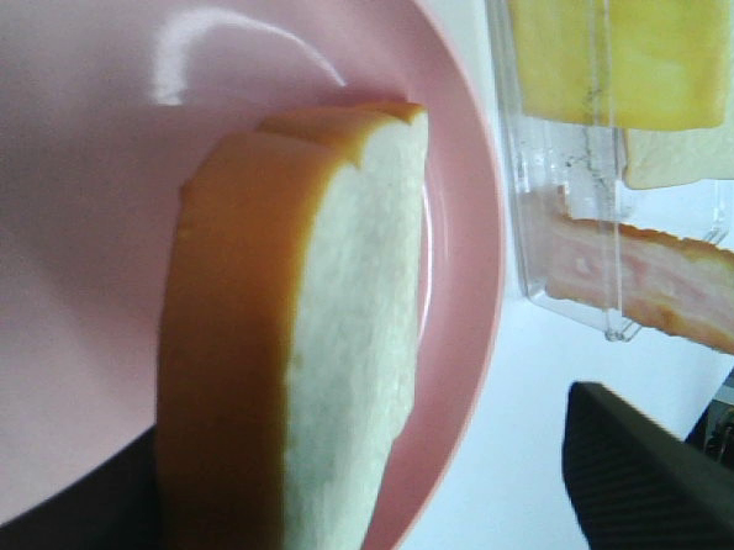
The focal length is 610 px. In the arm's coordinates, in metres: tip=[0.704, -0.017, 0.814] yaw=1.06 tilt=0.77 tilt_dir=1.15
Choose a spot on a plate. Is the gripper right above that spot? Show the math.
Plate: at (119, 95)
Where the gripper would land: (197, 319)
Error right in the picture ≈ -0.015 m
Error up in the picture ≈ 0.061 m
Picture right, in the arm's axes = (cos(yaw), sin(yaw)) = (cos(1.06), sin(1.06)) = (0.489, 0.872)
Picture up, in the arm's axes = (-sin(yaw), cos(yaw)) = (-0.872, 0.489)
Move = error right * picture right + error up * picture up = -0.015 * (0.489, 0.872) + 0.061 * (-0.872, 0.489) = (-0.061, 0.017) m
Goal = tip + move = (0.704, -0.017) + (-0.061, 0.017) = (0.643, 0.000) m
Distance to move = sqrt((-0.061)^2 + 0.017^2) = 0.063 m
Lined up (within 0.02 m)? 0.063 >= 0.02, so no
